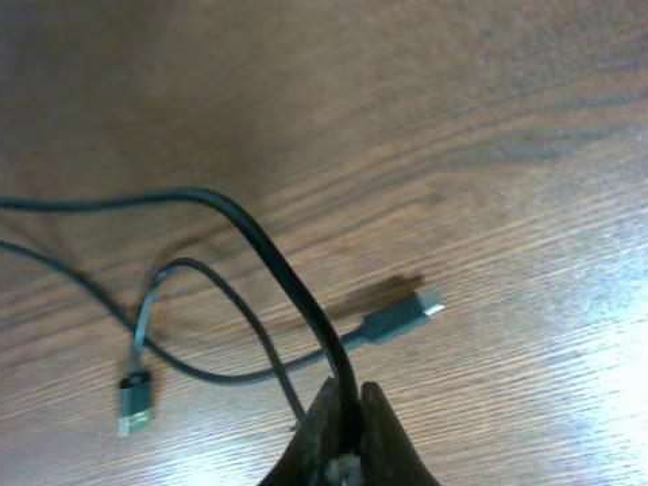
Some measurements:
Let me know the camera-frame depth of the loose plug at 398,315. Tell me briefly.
Maybe 17.3 cm.
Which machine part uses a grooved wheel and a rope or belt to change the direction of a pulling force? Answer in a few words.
A pulley.
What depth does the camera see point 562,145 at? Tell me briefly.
Roughly 14.8 cm.
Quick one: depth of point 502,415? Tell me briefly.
Close to 17.1 cm.
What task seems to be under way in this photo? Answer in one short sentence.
A gripper seems to be handling cables on a wooden surface.
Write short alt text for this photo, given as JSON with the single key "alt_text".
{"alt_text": "Dark cables with small metal-tipped connectors on a brown wood-grain surface, with dark gripper fingers at the bottom edge."}
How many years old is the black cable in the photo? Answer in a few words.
Can't tell from the photo.
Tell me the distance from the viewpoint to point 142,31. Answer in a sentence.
It's roughly 18.0 cm from the lens.
